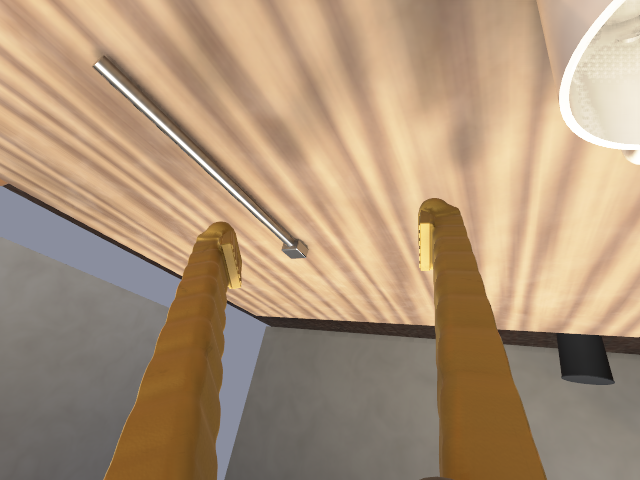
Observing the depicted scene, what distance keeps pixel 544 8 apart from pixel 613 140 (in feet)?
0.219

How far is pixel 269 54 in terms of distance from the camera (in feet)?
0.752

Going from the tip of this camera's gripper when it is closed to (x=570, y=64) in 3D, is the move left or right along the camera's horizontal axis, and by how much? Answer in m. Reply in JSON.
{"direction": "right", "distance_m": 0.084}

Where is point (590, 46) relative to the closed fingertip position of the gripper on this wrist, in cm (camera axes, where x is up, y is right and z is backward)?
(10.0, 13.9, 6.8)

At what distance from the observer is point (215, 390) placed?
106 millimetres

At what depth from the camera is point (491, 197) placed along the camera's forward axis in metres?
0.315

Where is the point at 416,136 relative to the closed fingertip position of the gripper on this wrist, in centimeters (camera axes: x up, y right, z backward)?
(8.6, 7.8, -3.4)

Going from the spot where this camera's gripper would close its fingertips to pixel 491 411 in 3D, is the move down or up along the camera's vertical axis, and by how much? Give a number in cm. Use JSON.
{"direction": "down", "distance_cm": 4.1}

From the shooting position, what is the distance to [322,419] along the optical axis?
3940 mm

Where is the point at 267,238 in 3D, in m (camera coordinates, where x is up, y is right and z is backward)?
(0.002, -0.083, -0.493)

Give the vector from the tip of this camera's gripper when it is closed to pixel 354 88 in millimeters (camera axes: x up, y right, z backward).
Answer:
(114, 21, -6)

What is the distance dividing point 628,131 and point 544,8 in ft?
0.218

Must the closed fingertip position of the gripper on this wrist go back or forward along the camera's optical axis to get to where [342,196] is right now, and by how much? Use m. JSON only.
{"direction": "forward", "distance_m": 0.127}

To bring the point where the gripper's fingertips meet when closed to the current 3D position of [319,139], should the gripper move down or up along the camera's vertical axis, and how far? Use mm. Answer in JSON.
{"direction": "up", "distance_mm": 91}

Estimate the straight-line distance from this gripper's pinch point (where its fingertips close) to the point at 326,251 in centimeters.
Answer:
26.0

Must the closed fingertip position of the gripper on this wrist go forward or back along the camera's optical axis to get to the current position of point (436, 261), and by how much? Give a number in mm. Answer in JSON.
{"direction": "back", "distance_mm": 88}

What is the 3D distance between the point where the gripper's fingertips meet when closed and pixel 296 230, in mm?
222

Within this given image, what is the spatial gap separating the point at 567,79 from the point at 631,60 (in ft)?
0.267

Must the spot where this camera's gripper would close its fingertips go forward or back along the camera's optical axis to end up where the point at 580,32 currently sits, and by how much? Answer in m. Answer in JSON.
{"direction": "back", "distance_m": 0.128}

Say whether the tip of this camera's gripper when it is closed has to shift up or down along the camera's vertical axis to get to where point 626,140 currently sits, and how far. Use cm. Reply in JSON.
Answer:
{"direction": "up", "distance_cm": 4.0}
